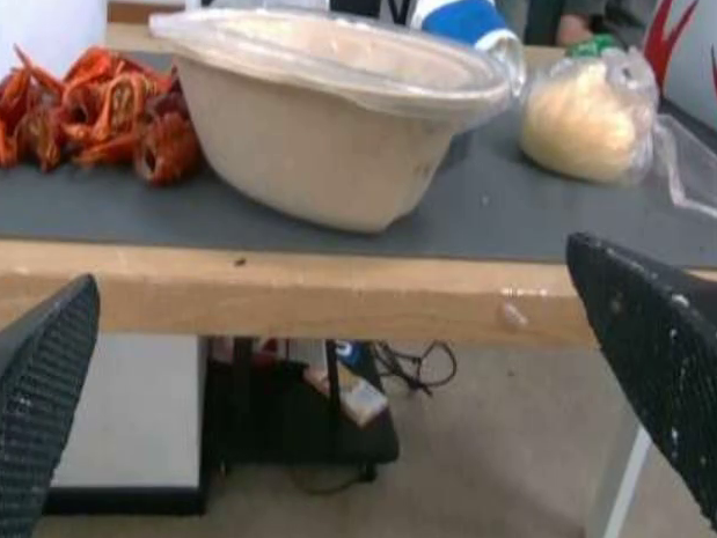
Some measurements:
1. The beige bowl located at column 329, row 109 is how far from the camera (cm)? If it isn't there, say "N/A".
24.0
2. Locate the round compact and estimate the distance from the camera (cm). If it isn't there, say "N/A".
N/A
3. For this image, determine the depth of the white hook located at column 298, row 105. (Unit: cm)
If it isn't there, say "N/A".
N/A
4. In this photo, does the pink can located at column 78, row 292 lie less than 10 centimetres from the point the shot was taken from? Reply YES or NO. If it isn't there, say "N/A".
N/A
